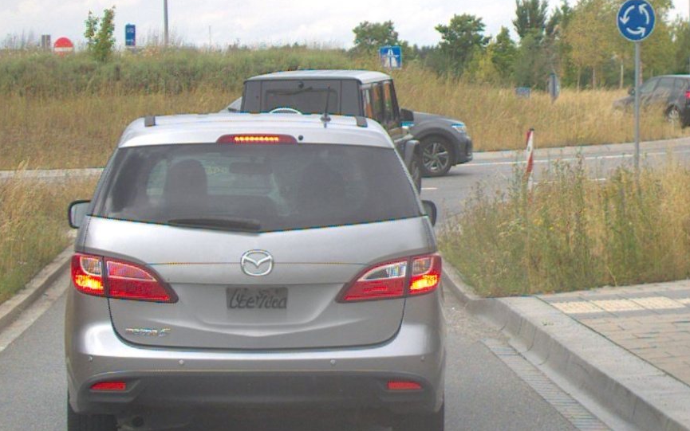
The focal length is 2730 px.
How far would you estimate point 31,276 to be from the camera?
23.6 m

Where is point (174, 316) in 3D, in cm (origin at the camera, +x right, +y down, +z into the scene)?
(-74, 44, 1182)

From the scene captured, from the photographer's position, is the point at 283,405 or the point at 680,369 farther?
the point at 680,369

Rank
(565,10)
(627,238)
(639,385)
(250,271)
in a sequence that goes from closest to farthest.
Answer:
(250,271), (639,385), (627,238), (565,10)

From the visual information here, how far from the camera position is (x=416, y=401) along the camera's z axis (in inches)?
459

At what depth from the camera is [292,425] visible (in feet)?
40.8

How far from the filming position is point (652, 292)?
21729mm

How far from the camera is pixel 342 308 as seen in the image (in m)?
11.8

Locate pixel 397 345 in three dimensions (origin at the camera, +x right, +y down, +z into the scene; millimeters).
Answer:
(227, 559, 11861)

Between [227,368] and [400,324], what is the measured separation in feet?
2.57

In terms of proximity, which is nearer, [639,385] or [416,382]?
[416,382]

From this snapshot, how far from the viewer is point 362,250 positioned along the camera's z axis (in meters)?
11.8

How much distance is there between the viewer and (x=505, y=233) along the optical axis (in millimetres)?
25668

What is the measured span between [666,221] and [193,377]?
12.3 metres

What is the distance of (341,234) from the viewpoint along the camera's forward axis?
38.6 feet

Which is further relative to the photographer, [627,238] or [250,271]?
[627,238]

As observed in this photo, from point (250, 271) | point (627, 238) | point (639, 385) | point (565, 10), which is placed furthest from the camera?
point (565, 10)

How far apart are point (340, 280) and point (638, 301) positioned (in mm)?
9230

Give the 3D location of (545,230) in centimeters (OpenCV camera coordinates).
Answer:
(180, 14, 2469)

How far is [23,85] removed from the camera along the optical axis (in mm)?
54485

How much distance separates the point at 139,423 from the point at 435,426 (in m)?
1.28

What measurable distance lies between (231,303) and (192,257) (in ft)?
0.91

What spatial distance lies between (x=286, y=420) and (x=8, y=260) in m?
10.7
